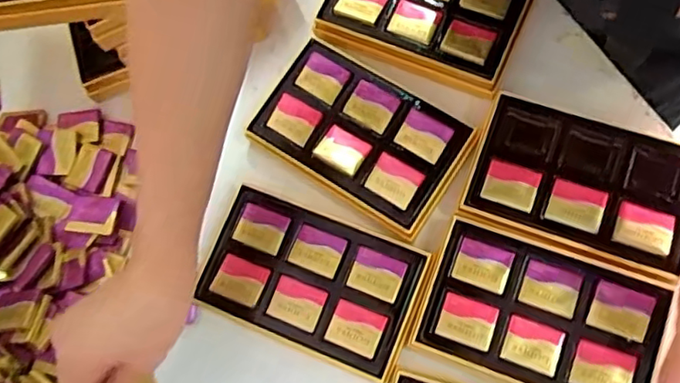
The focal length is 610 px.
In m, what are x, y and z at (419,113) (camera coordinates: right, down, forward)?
(0.064, -0.063, 0.483)

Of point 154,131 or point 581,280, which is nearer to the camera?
point 154,131

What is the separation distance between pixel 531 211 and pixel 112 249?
345 mm

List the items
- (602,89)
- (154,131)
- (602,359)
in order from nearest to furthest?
(154,131)
(602,359)
(602,89)

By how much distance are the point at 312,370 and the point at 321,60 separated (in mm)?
249

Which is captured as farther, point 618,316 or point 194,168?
point 618,316

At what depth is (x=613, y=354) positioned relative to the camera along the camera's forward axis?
0.418m

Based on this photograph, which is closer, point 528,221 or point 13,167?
point 528,221

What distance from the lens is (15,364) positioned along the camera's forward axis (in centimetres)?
48.3

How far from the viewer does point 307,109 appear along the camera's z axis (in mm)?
502

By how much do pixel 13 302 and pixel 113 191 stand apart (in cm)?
11.7

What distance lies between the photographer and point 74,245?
53.4cm

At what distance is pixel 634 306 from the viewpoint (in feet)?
1.389

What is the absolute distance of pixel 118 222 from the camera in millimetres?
527

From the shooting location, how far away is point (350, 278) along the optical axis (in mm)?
462

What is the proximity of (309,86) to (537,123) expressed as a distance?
7.36 inches

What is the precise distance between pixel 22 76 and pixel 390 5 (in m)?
0.364

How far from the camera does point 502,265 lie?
0.447 metres

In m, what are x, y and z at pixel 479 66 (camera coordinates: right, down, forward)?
(0.114, -0.102, 0.489)

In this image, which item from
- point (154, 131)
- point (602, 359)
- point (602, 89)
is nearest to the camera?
point (154, 131)

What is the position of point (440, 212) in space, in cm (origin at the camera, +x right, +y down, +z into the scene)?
(8.1, 1.7, 48.8)

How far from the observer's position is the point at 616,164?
458 mm

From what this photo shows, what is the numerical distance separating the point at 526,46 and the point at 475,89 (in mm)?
79
